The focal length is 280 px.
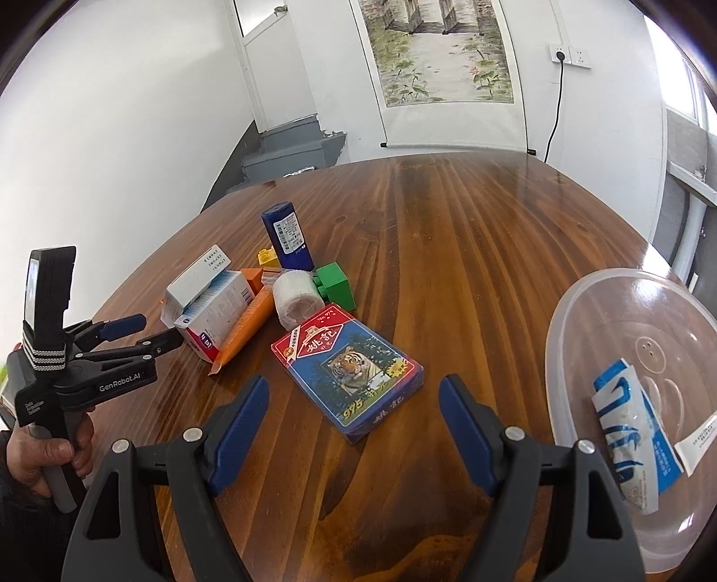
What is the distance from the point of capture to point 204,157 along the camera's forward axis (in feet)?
5.046

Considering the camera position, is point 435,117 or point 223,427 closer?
point 223,427

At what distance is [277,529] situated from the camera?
0.109 m

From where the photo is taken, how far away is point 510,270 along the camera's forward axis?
22.7 centimetres

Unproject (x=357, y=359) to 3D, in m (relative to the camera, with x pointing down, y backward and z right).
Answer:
(0.032, -0.166, 0.002)

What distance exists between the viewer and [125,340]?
28.5 cm

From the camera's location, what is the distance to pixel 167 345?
0.196 meters

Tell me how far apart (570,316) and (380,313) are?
146 millimetres

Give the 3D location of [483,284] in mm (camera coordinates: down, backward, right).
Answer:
(-19, -222, 114)

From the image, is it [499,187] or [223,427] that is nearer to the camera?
[223,427]

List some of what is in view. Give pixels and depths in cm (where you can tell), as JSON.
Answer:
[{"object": "green brick", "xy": [336, 284], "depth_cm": 21.3}, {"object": "wooden table", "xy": [493, 251], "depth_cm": 25.5}, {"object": "bandage roll", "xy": [296, 300], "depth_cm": 20.3}, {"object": "tiger", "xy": [350, 370], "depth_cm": 16.0}, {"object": "upright blue bottle", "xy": [287, 237], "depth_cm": 22.2}, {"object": "clear plastic bowl", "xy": [596, 323]}]

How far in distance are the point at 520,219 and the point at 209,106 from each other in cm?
212.0

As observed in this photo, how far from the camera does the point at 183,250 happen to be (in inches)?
19.47

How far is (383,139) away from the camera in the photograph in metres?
1.274

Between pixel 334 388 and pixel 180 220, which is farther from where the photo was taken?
pixel 180 220

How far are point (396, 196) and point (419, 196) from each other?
0.129ft

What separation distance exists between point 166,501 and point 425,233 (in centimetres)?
36.3

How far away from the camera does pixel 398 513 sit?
108 mm
